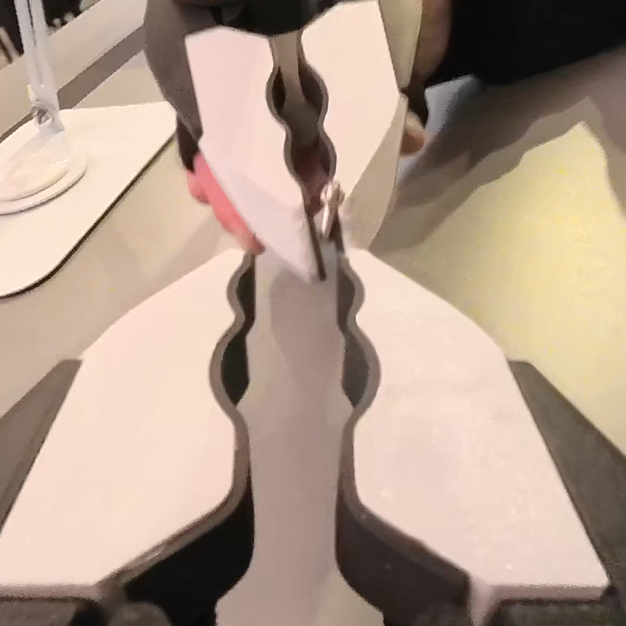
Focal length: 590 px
Which is at a greater distance from the camera, the spot at [336, 230] or the spot at [308, 364]?
Answer: the spot at [308, 364]
Guess how far the spot at [430, 463] is from the lens.
Answer: 7.7 cm
What's the depth of the spot at [122, 92] in this frame?
Answer: 52.0 cm
what is distance of the spot at [307, 343] to the camera
Answer: 25.4 cm
How far into the scene is the spot at [398, 366], counting from the camera?
Answer: 9.3 cm
If I drew a straight line from the spot at [336, 230] to the spot at [430, 463], how long would it be?
Answer: 9.5 cm
How far is the spot at [122, 92] from the spot at [624, 353]?
Answer: 46.7 cm
Determine whether the spot at [624, 353] is positioned at a distance of less than 50 cm from the camera.
Answer: yes
